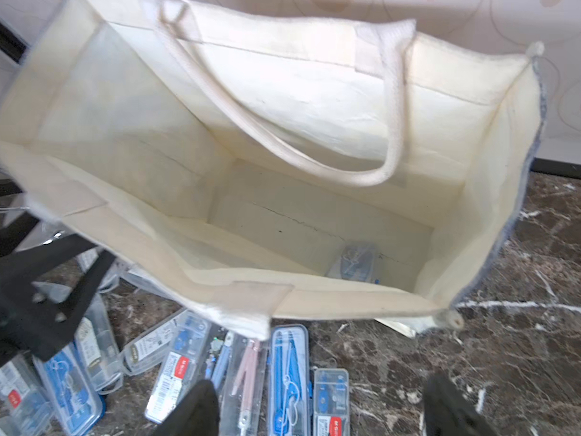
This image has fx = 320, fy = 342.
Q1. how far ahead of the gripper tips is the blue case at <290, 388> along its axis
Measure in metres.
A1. 0.193

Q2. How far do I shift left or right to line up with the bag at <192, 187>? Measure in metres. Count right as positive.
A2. -0.180

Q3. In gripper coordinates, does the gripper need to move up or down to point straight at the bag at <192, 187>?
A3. down

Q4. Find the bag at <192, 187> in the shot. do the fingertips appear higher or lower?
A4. lower

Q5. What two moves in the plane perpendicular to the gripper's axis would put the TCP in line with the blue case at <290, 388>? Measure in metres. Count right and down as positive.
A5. [-0.037, 0.263]

